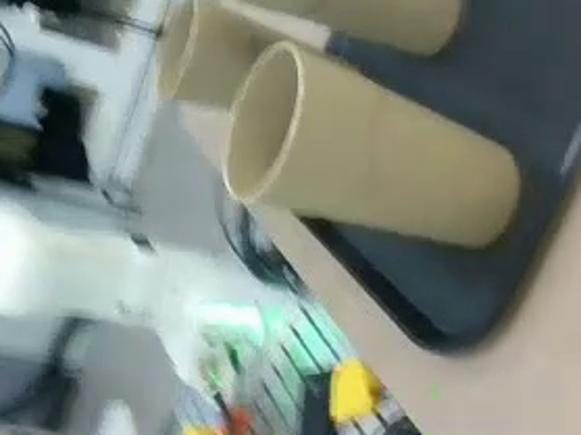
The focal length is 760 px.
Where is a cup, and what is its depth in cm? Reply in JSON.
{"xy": [325, 144], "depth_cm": 35.4}
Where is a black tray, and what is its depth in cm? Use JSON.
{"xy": [523, 75], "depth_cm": 42.6}
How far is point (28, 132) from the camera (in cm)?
383.0
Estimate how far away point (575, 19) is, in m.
0.385
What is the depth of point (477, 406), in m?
0.412
